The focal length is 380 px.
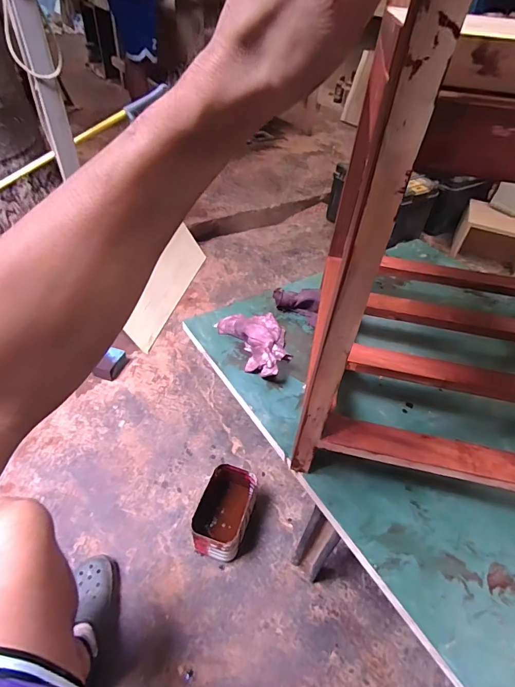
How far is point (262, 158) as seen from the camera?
246.2cm

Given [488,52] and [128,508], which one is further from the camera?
[128,508]

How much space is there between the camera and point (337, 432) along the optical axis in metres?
0.46

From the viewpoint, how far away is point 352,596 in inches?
32.22

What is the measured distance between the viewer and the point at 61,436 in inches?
41.54

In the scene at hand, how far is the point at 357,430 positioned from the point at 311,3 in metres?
0.41

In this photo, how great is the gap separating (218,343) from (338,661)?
0.66 m

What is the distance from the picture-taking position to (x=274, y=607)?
79.3 centimetres

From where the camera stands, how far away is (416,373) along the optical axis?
1.713 feet

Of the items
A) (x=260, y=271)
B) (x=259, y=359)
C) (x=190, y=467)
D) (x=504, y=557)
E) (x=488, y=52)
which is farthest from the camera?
(x=260, y=271)

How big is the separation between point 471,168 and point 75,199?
233 millimetres

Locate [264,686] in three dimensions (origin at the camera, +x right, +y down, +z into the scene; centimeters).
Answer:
(1.4, 63.4, 70.4)

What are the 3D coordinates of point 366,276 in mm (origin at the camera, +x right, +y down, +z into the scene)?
(81, -50, 285)

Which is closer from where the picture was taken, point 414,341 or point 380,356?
point 380,356

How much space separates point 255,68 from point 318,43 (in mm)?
31

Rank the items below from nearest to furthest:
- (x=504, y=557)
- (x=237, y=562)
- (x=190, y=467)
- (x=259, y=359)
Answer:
(x=504, y=557)
(x=259, y=359)
(x=237, y=562)
(x=190, y=467)

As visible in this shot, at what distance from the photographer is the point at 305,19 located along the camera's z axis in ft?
0.47

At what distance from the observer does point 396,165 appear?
23.1 cm

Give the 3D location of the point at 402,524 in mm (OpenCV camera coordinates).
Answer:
(175, 219, 460)

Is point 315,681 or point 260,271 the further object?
point 260,271

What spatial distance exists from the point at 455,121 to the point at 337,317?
0.498 ft

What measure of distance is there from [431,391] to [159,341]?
94.2 centimetres

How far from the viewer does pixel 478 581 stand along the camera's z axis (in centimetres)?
42.2
